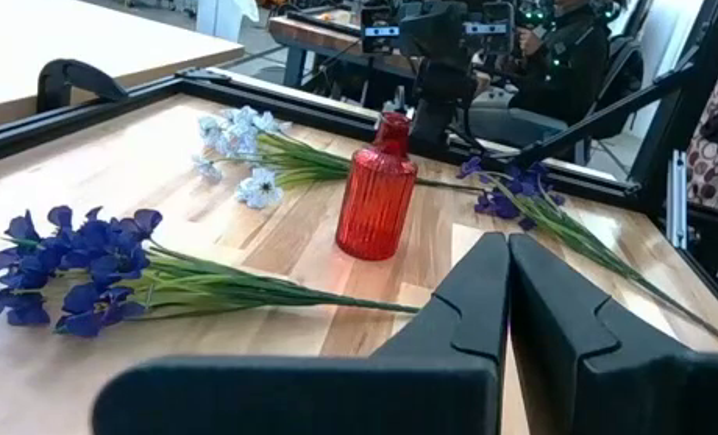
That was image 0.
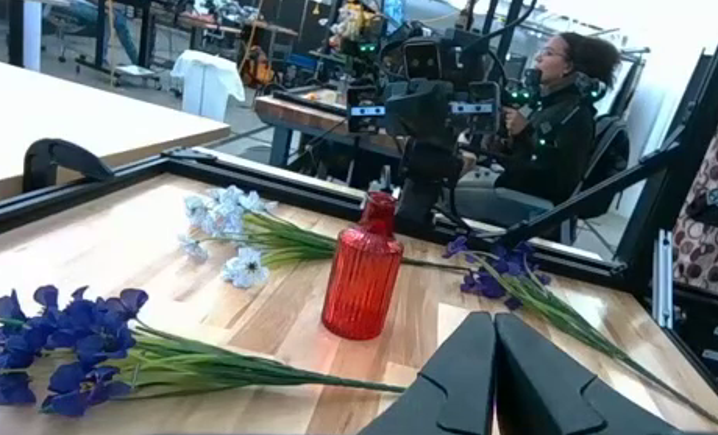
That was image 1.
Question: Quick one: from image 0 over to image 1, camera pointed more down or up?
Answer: up

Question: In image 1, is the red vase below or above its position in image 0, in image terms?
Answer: below

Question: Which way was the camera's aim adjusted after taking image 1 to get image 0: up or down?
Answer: down

